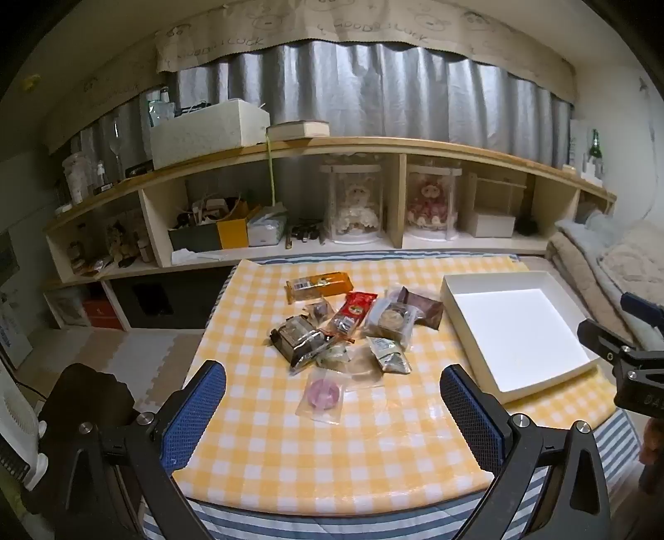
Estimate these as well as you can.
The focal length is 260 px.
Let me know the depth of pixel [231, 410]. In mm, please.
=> ~334 mm
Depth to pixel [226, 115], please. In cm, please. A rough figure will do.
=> ~48 cm
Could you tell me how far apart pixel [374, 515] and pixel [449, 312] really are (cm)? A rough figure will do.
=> ~37 cm
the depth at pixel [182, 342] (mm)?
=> ~799 mm
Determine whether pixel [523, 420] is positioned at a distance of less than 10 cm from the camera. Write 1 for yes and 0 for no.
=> 1
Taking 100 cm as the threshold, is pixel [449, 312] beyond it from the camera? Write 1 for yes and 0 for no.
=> 0
